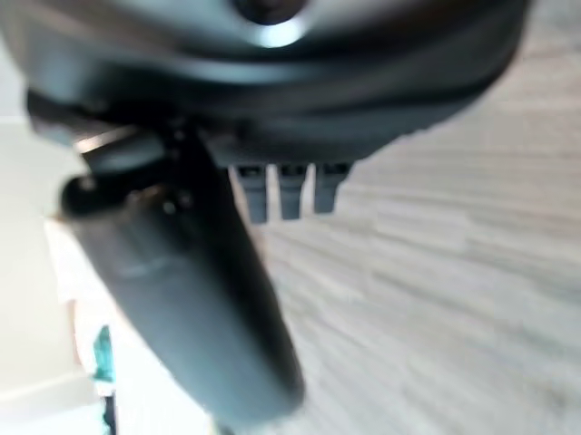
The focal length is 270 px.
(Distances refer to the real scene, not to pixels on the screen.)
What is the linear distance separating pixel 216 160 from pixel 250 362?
54mm

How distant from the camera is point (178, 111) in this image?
0.055m

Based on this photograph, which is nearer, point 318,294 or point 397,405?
point 397,405

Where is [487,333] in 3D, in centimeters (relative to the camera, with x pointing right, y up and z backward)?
(47.6, -25.8, -66.8)

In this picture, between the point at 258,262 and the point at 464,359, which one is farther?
the point at 464,359

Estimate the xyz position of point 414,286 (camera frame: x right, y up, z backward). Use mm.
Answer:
(364, -175, -809)

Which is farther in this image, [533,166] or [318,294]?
[318,294]

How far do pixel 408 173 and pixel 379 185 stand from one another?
10.2 centimetres

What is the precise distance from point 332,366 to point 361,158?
120.8 cm

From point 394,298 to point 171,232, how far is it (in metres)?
0.913

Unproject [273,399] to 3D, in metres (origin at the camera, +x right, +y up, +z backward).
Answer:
(-0.005, -0.051, -0.082)

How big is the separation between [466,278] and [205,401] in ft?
2.559

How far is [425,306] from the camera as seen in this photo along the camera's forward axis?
2.583 ft

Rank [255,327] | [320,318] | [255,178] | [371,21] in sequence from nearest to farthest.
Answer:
1. [371,21]
2. [255,327]
3. [255,178]
4. [320,318]

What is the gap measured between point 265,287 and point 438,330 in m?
0.845

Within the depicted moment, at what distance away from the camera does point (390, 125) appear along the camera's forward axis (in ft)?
0.206

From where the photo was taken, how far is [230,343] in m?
0.069

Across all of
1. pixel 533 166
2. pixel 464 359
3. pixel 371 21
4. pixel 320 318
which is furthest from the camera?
pixel 320 318

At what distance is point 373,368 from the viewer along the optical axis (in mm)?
954

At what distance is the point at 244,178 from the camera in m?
0.111

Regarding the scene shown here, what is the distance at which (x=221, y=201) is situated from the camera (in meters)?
0.062

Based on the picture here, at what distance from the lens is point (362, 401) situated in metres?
1.003

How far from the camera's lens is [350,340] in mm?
1031
